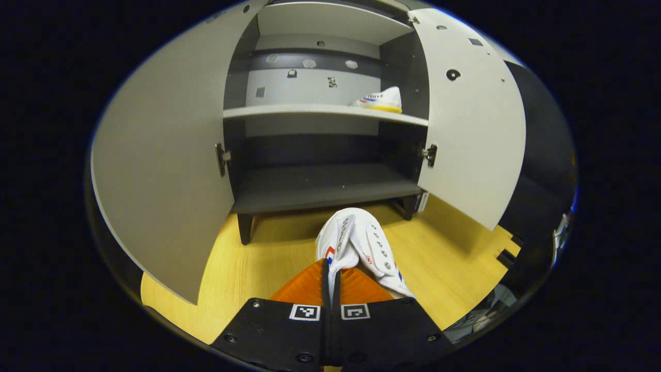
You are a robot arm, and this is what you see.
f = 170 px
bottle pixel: can't see any bottle
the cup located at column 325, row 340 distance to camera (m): cup not visible
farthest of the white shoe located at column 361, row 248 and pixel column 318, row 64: pixel column 318, row 64
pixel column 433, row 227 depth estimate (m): 0.413
